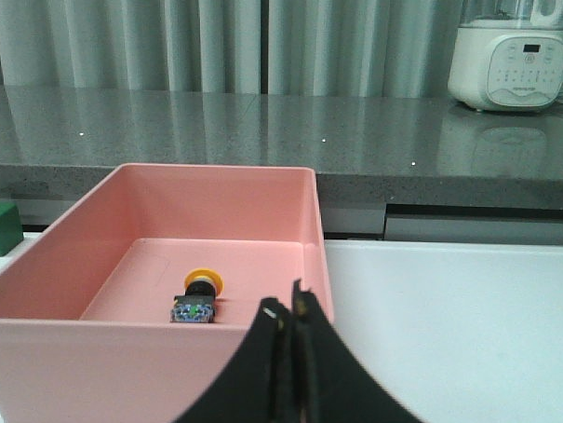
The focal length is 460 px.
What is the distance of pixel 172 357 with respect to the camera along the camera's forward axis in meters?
0.29

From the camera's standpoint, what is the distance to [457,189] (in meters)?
0.58

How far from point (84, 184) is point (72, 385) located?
33.9cm

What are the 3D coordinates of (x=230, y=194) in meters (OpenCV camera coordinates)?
(-0.065, -0.022, 0.578)

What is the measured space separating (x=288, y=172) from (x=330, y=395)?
0.50 m

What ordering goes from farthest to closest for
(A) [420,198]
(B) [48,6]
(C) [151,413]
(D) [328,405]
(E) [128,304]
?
(B) [48,6], (A) [420,198], (E) [128,304], (C) [151,413], (D) [328,405]

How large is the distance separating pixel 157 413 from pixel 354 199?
0.37 metres

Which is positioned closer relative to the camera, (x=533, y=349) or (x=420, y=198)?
(x=533, y=349)

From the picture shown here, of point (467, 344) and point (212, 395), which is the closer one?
point (212, 395)

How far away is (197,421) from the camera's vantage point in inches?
2.57

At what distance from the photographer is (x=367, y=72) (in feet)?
3.77

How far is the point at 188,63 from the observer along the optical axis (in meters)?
1.18

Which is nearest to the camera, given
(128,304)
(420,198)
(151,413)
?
(151,413)

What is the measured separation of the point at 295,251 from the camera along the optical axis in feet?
1.91

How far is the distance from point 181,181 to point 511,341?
0.40 metres

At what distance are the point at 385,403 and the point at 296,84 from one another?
118.3 centimetres

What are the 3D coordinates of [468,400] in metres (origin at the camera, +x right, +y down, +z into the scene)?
(0.147, 0.148, 0.365)

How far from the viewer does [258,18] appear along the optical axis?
1.11m

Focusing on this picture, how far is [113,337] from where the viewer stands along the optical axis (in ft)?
0.94

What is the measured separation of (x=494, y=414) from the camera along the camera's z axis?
0.35 meters

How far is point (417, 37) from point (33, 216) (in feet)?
3.08

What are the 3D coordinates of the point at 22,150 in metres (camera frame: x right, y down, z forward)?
(-0.360, -0.085, 0.641)

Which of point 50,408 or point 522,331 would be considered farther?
point 522,331
